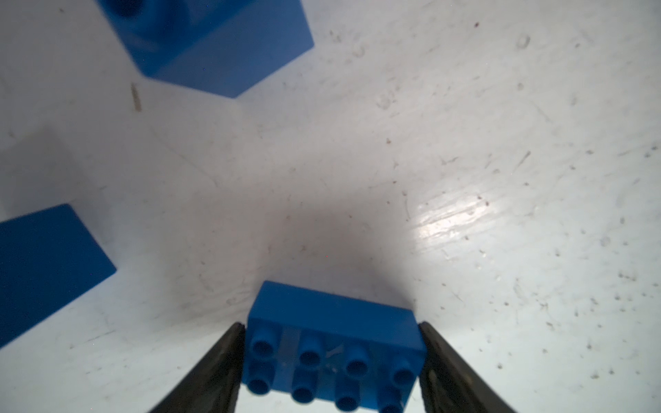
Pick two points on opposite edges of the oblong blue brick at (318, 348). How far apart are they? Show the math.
Real size: about 6.3 cm
Edges: (246, 334), (422, 370)
Size in pixels = sqrt((422 - 246)^2 + (370 - 334)^2) = 180 px
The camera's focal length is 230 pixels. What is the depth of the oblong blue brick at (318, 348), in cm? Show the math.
Distance from the camera = focal length * real size / size in pixels = 230 * 6.3 / 180 = 8.1 cm
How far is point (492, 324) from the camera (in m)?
0.098
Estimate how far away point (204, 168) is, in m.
0.085
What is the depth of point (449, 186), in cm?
8.2
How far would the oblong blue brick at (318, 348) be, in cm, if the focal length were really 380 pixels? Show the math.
Distance from the camera = focal length * real size / size in pixels = 380 * 6.3 / 180 = 13.3 cm
